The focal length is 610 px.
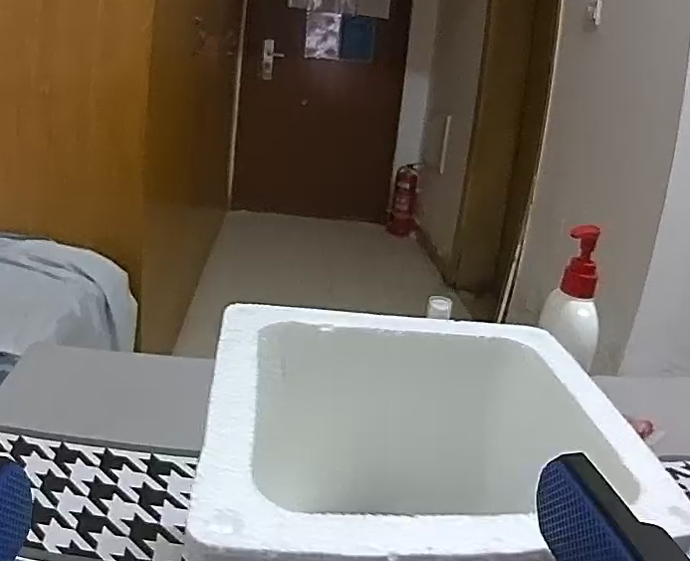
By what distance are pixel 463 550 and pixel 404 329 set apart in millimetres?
159

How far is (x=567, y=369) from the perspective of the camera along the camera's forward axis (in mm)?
292

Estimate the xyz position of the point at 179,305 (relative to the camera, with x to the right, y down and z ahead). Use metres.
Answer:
(-0.600, 0.092, 2.176)

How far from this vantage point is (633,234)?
153.2 cm

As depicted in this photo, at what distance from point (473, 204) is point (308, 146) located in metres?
1.360

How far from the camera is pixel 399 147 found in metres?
3.944

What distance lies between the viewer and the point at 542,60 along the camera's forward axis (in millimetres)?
2251

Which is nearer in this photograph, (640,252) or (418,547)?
(418,547)

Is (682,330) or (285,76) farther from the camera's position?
(285,76)

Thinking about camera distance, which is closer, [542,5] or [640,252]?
[640,252]

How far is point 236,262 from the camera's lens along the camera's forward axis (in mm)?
3042

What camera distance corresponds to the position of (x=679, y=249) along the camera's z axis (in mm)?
1432

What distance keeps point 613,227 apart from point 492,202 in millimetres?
1317

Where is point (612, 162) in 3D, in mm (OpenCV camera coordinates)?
(787, -338, 1649)

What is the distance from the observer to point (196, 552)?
157 mm

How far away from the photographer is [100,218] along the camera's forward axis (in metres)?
1.391

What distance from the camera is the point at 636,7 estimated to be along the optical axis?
4.872 ft

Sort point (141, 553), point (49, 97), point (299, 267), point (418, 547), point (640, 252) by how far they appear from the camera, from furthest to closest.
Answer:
point (299, 267)
point (640, 252)
point (49, 97)
point (141, 553)
point (418, 547)

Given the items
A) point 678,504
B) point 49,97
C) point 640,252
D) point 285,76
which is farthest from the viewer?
point 285,76

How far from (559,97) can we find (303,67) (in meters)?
2.105

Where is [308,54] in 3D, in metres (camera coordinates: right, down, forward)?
(-0.213, -1.426, 3.689)

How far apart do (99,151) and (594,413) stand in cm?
132.9

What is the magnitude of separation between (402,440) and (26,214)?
1342mm
